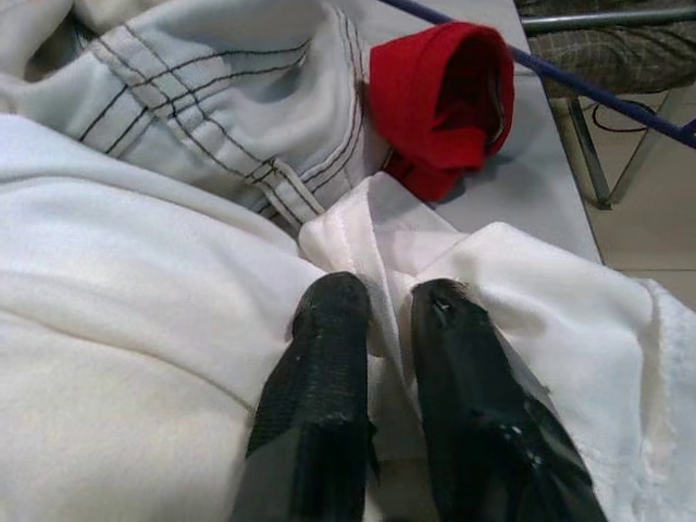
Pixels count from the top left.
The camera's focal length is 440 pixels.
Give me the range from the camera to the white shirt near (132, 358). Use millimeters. 77 mm
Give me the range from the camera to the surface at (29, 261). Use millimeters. 78 mm
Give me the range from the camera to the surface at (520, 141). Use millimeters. 202 mm
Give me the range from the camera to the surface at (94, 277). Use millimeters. 81 mm
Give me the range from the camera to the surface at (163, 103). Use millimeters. 110 mm
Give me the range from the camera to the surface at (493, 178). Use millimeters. 192 mm
